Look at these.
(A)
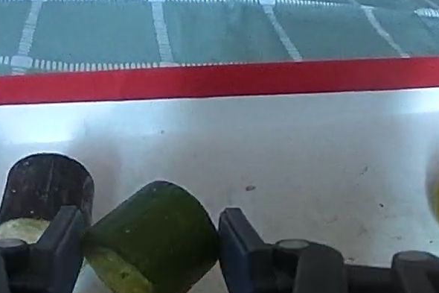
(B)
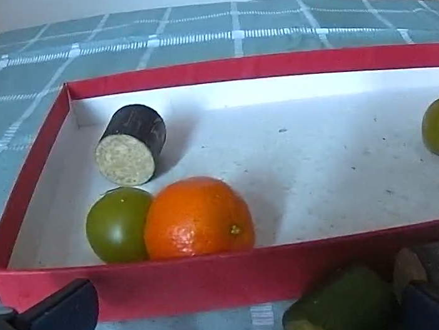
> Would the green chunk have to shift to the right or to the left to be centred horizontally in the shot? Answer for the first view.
right
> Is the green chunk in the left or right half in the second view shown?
right
